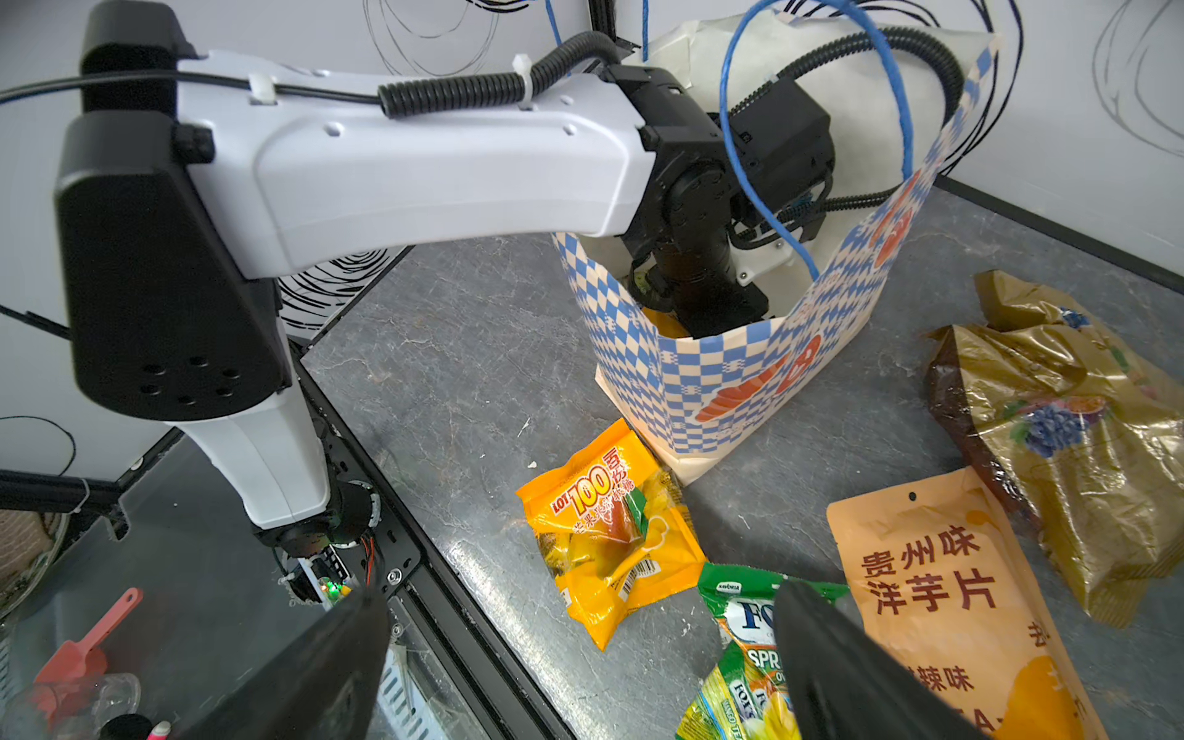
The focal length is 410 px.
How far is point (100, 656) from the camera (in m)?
0.475
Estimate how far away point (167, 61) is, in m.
0.137
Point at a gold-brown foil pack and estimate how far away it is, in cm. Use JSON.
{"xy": [1058, 412], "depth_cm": 34.6}
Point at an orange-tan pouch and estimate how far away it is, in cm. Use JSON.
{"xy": [606, 510], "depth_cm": 38.5}
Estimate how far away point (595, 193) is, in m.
0.205
